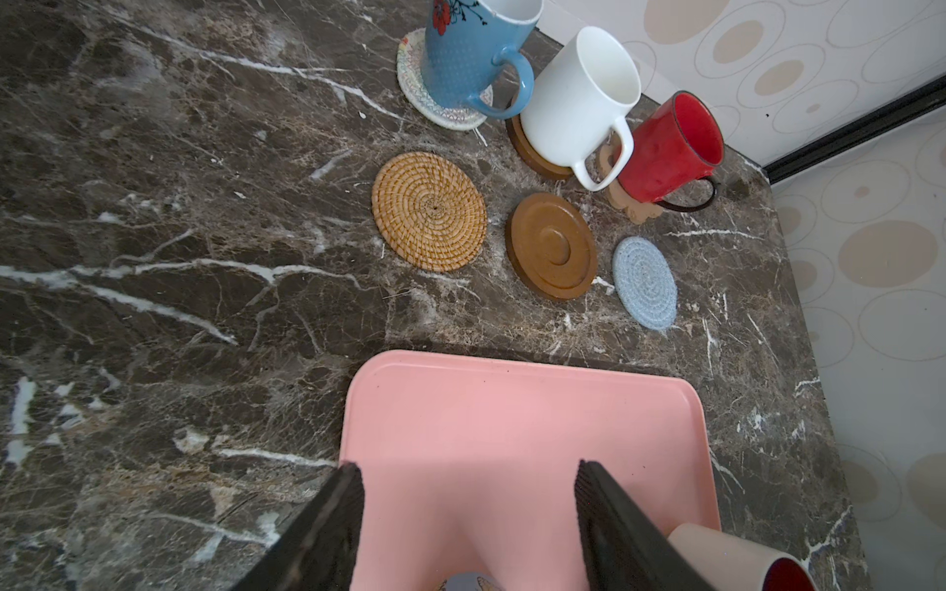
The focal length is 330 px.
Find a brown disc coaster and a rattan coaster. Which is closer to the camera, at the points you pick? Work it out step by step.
Brown disc coaster: pixel (550, 241), depth ~ 34.4 cm
Rattan coaster: pixel (428, 206), depth ~ 29.3 cm
Depths: 29.3 < 34.4
Closer to the camera: rattan coaster
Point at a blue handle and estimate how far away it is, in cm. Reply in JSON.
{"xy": [510, 56], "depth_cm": 25.7}
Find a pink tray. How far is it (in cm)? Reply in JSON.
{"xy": [468, 436], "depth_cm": 26.0}
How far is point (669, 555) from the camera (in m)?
0.062
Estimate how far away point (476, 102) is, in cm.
30.6
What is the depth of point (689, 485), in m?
0.349
